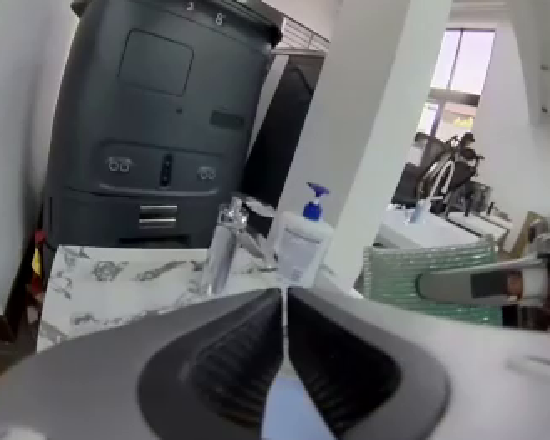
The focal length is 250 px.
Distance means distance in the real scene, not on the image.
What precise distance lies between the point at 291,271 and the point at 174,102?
18.00 inches

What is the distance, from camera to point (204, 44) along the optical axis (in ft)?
1.609

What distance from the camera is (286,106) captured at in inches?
34.90

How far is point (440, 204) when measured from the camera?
2366 millimetres

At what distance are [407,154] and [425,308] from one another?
21.22 inches

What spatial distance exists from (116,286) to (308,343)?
33.9 centimetres

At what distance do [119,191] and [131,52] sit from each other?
0.322 metres

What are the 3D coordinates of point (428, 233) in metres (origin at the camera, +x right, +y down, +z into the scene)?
(0.652, 0.078, 0.985)

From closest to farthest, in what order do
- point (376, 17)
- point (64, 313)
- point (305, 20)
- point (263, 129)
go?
1. point (64, 313)
2. point (376, 17)
3. point (263, 129)
4. point (305, 20)

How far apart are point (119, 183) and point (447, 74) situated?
6.010m

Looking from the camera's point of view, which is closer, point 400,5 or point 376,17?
point 400,5

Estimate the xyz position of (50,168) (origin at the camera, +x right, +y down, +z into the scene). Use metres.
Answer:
(-0.546, -0.099, 0.486)

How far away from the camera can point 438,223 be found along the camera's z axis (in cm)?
120.6

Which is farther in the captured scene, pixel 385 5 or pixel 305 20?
pixel 305 20

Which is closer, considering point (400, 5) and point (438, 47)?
point (400, 5)

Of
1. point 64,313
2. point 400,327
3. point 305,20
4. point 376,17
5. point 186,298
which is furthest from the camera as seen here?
point 305,20

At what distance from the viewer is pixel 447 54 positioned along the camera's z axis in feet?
12.839

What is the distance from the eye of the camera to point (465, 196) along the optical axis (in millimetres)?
2515

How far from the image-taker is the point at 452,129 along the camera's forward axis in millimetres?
4157

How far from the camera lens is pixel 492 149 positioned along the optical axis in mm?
3608

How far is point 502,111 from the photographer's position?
3336 millimetres

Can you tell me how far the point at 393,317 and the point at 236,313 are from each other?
0.051m

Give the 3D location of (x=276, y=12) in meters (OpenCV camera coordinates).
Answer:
(0.002, -0.518, 0.496)
